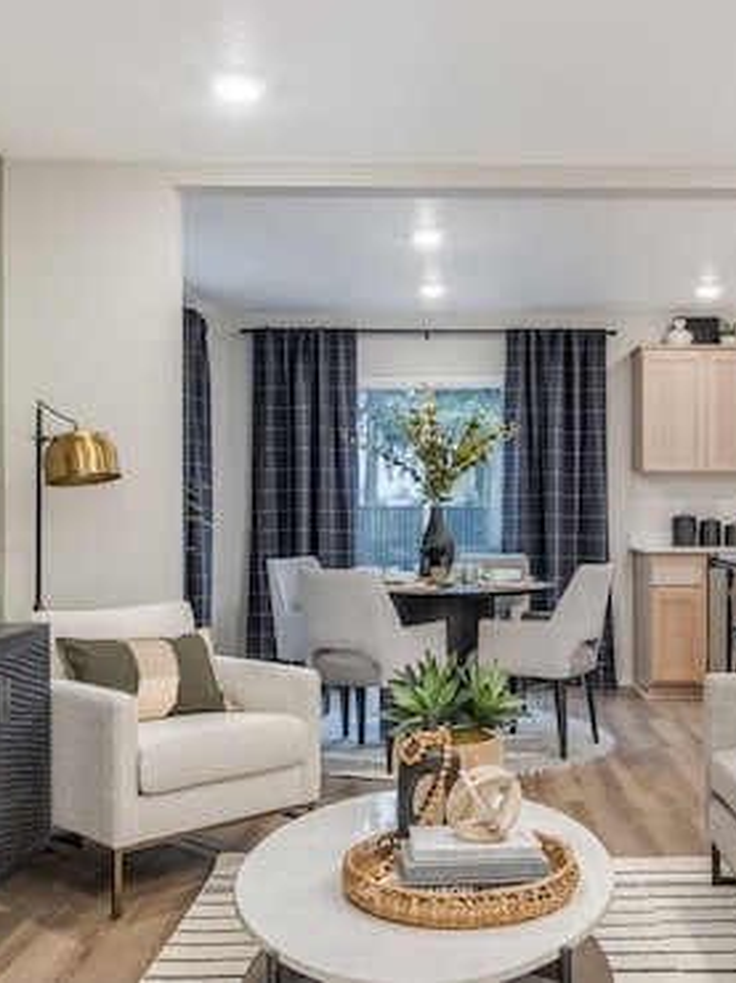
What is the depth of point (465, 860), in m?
1.978
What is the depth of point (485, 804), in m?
2.107
